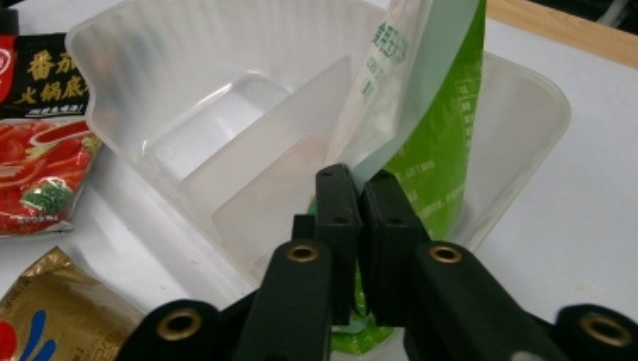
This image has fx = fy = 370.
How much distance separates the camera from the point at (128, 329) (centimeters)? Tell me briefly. It's about 17.0 centimeters away.
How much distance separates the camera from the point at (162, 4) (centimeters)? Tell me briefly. It's about 23.2 centimeters away.
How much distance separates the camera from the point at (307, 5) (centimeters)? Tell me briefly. It's about 22.9 centimeters away.
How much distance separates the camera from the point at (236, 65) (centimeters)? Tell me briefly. It's about 29.6 centimeters away.
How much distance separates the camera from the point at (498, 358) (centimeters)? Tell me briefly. It's about 4.8 centimeters away.
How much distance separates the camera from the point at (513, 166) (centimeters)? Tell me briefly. It's about 18.4 centimeters away.
